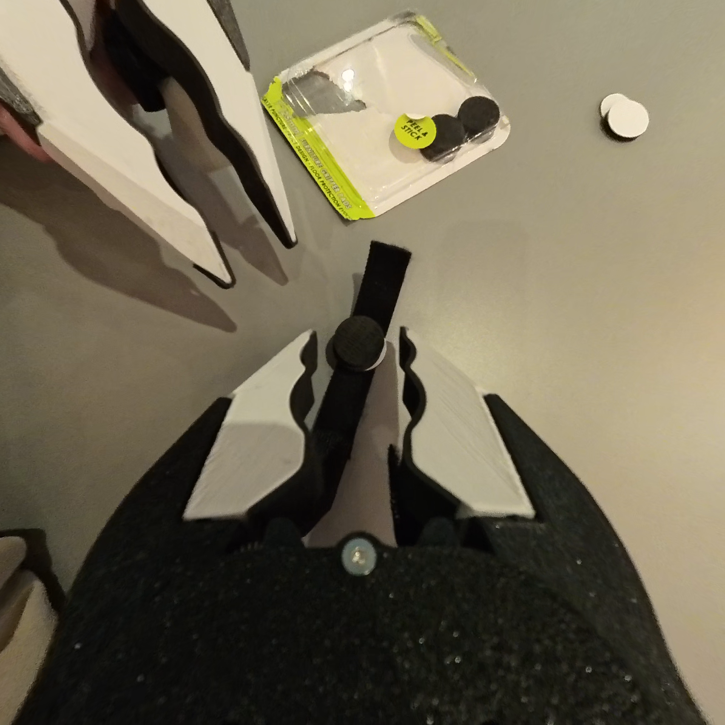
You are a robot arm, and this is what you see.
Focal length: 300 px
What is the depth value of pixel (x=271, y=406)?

Somewhere near 9 centimetres.

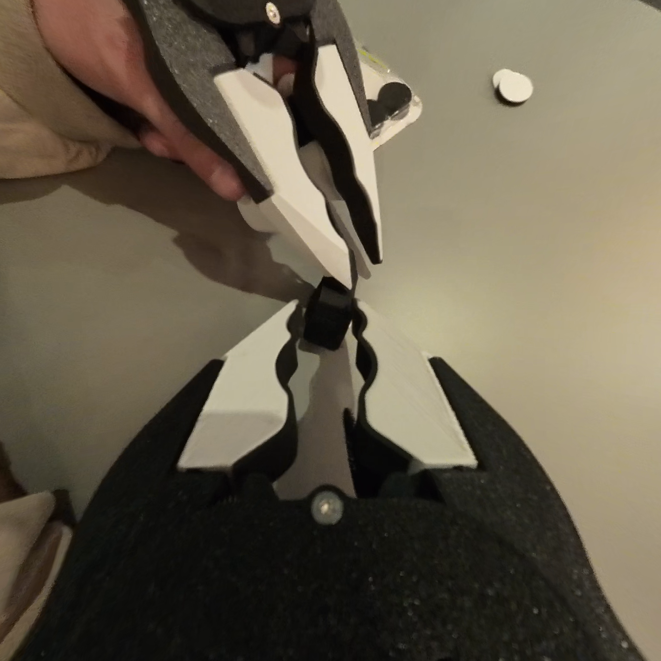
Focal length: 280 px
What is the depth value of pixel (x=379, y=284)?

Somewhere near 19 centimetres.

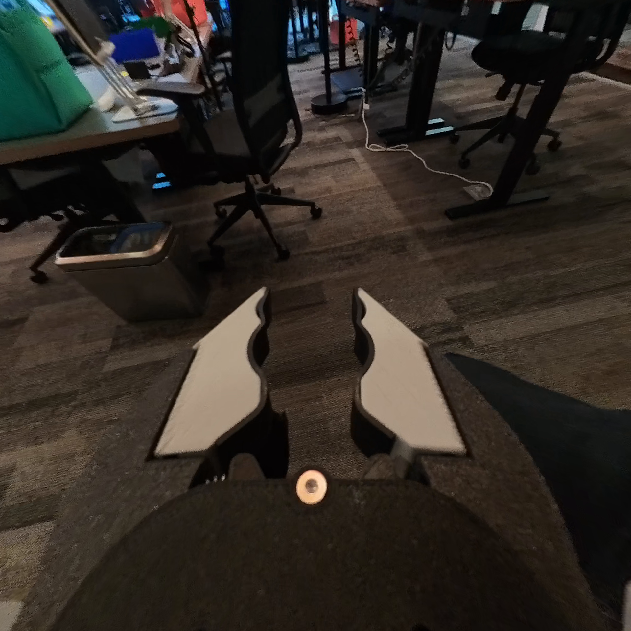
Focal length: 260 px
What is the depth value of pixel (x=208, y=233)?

Somewhere near 164 centimetres.

